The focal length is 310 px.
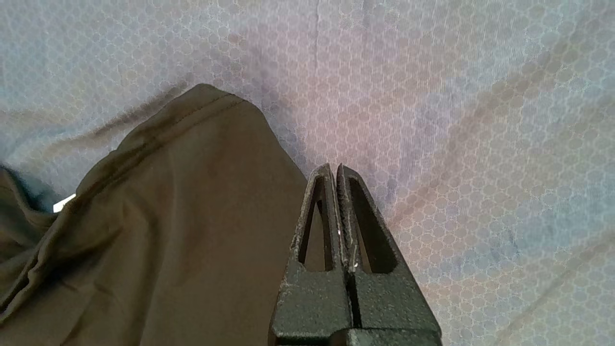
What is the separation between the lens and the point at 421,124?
194 mm

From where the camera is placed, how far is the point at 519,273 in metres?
0.190

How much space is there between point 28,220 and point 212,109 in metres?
0.188

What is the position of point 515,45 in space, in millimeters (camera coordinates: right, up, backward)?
(118, 73, -174)

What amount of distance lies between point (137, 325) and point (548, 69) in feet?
1.005

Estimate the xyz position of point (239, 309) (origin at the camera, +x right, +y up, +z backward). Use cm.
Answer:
(-4.5, -8.9, -20.3)

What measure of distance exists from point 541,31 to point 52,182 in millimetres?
361

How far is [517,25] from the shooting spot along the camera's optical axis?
17.3 centimetres

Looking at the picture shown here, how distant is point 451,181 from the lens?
0.638 ft

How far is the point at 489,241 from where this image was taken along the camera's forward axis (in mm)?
192

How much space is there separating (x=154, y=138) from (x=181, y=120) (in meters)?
0.022

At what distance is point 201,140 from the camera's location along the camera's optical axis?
19.7 centimetres

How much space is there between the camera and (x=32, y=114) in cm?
24.7

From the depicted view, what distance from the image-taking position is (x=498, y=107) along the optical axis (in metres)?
0.182

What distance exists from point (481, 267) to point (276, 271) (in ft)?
0.426

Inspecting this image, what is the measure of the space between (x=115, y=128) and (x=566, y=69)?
299 millimetres

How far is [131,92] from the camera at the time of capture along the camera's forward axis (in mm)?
228

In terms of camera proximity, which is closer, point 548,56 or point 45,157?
point 548,56

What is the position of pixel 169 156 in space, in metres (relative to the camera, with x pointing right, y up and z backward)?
(-0.090, 0.011, -0.203)
